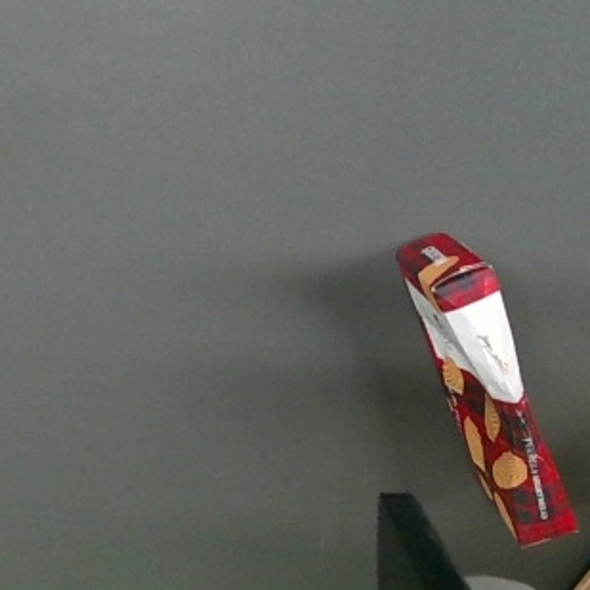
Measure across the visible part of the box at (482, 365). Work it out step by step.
True size ≈ 22.7 cm
Edge pixels: (433, 234), (547, 538)
Size in pixels = √((547 − 433)² + (538 − 234)²) = 325 px
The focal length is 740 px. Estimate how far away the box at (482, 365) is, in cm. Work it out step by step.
Depth = focal length × true size / size in pixels = 740 × 22.7 / 325 = 51.7 cm
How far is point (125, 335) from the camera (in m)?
0.594
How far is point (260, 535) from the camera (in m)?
0.635
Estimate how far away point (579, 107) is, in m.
0.536
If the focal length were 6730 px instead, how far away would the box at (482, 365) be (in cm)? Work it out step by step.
Depth = focal length × true size / size in pixels = 6730 × 22.7 / 325 = 470.1 cm
